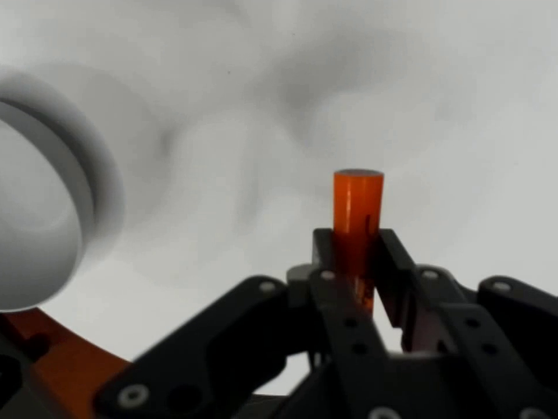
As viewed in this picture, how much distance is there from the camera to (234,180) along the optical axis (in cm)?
34.7

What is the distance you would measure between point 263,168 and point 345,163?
6.5 centimetres

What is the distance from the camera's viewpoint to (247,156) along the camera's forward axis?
336 millimetres

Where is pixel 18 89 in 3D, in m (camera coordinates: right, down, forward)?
(-0.200, -0.092, 0.327)

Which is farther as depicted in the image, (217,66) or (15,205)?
(15,205)

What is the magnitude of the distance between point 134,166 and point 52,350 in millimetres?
1340

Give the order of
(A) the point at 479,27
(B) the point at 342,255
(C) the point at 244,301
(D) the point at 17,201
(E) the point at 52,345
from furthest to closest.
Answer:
(E) the point at 52,345
(D) the point at 17,201
(A) the point at 479,27
(B) the point at 342,255
(C) the point at 244,301

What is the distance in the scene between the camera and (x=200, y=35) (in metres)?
0.299

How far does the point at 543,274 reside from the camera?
37.0cm

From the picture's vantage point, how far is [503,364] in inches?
3.28

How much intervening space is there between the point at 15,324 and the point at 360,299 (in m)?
1.519

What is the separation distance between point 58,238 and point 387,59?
0.307 meters

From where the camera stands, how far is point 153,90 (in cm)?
31.9

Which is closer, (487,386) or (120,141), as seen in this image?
(487,386)

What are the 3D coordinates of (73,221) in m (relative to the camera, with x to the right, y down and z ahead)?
(-0.177, 0.010, 0.366)

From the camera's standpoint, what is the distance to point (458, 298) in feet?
0.378

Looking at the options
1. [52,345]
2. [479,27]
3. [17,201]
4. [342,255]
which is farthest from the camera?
[52,345]

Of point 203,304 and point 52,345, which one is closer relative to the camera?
point 203,304

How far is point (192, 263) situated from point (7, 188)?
168mm

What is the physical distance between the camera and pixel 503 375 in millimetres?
79

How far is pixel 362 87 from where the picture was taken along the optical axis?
0.307m

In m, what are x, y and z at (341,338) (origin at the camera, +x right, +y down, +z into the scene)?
(0.013, 0.028, 0.092)
